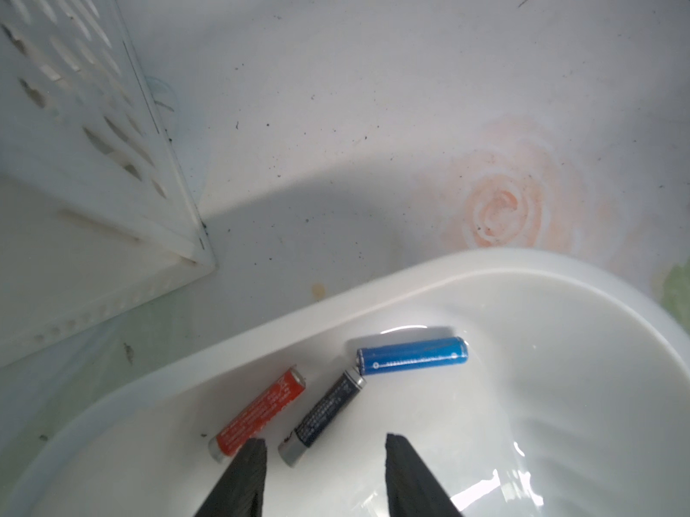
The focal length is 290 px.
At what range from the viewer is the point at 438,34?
0.139 m

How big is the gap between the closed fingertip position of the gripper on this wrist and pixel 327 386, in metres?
0.023

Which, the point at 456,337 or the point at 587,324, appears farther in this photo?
the point at 456,337

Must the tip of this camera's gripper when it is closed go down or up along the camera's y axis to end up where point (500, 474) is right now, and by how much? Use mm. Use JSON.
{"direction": "down", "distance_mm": 25}

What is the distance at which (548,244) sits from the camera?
0.131m

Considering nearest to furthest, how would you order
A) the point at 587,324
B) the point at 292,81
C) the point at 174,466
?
the point at 587,324 → the point at 174,466 → the point at 292,81

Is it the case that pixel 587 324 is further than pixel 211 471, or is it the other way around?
pixel 211 471

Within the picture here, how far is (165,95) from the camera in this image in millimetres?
124

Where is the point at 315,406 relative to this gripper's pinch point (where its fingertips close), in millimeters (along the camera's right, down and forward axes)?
(-6, -1, 18)

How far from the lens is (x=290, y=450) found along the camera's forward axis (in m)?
0.106

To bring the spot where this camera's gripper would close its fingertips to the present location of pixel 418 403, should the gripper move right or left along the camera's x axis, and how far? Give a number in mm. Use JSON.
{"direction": "right", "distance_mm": 35}

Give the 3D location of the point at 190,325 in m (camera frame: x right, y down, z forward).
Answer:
(-0.063, 0.026, 0.113)

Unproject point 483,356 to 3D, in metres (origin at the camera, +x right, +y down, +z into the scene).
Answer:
(0.056, 0.038, 0.121)

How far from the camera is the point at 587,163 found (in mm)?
138

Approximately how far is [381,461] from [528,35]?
0.610ft

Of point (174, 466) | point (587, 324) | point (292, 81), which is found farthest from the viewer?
point (292, 81)

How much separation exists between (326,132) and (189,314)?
93mm

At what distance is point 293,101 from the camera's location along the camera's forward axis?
0.129m

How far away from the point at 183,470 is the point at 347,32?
0.186 m

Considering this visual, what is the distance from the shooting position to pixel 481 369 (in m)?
0.120

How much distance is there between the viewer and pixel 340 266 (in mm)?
122

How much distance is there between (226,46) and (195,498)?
6.95 inches

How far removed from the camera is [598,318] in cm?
6.8

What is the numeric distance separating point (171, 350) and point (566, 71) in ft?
0.678

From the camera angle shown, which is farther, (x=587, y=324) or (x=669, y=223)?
(x=669, y=223)

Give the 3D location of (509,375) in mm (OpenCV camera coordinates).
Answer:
(67, 45, 121)
